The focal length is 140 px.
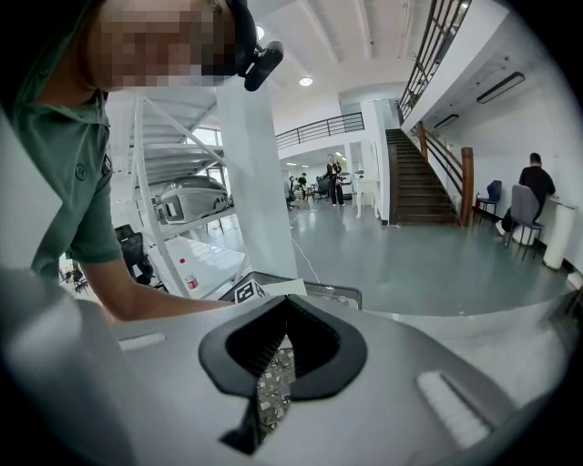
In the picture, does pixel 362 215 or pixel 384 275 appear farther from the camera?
pixel 362 215

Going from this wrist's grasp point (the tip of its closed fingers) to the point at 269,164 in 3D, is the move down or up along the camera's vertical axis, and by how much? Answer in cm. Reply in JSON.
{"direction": "up", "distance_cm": 42.7}

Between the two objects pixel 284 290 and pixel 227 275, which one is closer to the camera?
pixel 284 290

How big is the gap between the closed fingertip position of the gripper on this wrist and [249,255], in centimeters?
83.0

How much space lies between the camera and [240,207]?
770 millimetres

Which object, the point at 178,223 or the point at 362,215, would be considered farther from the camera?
the point at 362,215

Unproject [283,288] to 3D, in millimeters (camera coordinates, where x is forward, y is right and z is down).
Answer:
(539, -26, 241)

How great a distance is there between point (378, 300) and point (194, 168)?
1.872 meters

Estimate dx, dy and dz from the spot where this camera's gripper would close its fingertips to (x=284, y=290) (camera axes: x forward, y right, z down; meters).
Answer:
(0.422, -0.015, 0.195)

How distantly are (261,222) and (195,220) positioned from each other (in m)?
0.374

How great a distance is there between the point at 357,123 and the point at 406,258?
20.876ft

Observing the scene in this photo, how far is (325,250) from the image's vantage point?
5.586ft

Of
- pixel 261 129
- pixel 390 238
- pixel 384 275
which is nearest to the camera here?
pixel 261 129

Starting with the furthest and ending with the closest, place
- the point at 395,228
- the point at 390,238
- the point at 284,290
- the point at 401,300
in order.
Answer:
1. the point at 395,228
2. the point at 390,238
3. the point at 401,300
4. the point at 284,290

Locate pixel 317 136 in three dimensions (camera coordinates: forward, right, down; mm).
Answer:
(5635, 1267, -4306)

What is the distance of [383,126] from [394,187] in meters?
1.011

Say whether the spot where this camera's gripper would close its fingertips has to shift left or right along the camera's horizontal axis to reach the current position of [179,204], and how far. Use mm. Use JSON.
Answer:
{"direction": "left", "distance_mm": 586}

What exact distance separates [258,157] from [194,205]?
1.437 feet

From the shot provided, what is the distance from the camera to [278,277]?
0.769 meters

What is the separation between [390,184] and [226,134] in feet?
7.725

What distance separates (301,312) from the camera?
0.078 metres

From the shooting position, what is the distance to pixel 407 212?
201.9 centimetres

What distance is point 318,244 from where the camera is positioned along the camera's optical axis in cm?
191.9

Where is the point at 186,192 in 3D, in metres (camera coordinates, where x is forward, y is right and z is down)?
(0.622, -0.556, -0.198)

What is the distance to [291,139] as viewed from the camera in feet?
19.632

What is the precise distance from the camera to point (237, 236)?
9.251ft

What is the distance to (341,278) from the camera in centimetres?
117.8
